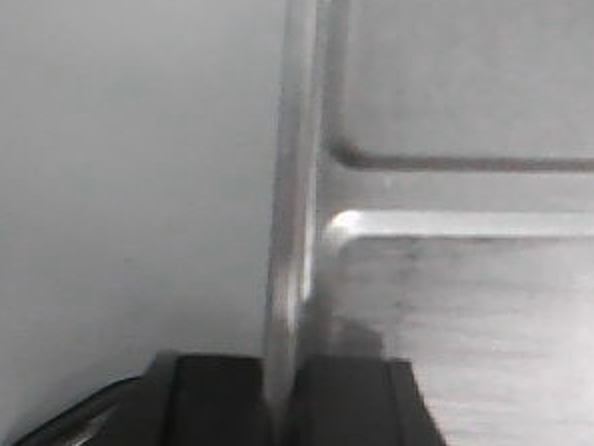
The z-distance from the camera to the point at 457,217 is 148 millimetres.
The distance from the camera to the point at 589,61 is 147 millimetres.
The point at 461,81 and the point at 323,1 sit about 29 millimetres from each other.
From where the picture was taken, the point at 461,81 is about 141 millimetres away.
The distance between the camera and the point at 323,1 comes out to 122 millimetres.
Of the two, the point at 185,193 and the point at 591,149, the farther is the point at 185,193.
